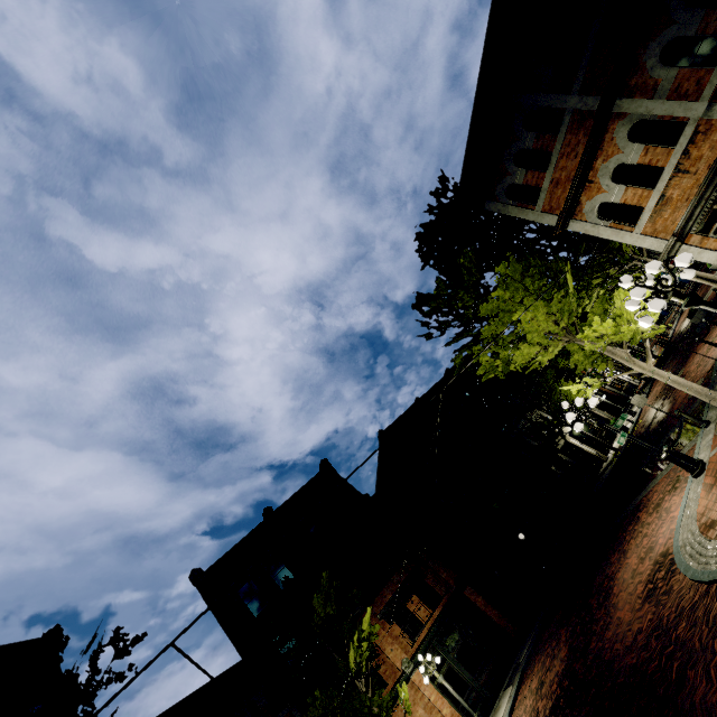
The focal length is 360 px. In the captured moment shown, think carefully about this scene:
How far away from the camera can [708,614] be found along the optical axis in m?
6.48

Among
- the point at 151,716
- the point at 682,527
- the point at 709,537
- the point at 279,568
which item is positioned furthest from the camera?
the point at 151,716

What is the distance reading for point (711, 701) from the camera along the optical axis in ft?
17.4

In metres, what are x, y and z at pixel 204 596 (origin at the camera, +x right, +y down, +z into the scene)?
(-8.59, 13.27, 19.98)

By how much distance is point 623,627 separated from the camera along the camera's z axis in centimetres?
938

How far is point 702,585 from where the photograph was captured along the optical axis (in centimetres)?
715

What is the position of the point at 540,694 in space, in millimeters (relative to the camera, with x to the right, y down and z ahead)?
(6371, 11743, 12547)

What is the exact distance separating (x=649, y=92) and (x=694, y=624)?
11659 millimetres

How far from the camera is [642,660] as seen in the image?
25.3ft

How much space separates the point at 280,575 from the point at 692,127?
25.5m

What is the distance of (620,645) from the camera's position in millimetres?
9016

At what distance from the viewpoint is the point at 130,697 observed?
2938 inches

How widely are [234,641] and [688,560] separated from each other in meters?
20.0

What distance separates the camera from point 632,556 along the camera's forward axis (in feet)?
37.9

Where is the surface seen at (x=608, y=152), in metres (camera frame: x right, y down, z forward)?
(6.80, -5.59, 9.74)

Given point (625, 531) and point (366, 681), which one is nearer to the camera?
point (625, 531)

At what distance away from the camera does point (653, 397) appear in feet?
80.1

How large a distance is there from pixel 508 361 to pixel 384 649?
53.4 ft

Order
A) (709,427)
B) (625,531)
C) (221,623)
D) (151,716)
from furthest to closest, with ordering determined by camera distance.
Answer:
(151,716) → (221,623) → (625,531) → (709,427)

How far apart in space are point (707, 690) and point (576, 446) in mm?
26285

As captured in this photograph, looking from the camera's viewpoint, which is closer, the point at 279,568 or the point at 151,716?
the point at 279,568

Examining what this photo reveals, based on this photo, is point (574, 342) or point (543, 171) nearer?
point (543, 171)

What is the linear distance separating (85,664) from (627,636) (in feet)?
348
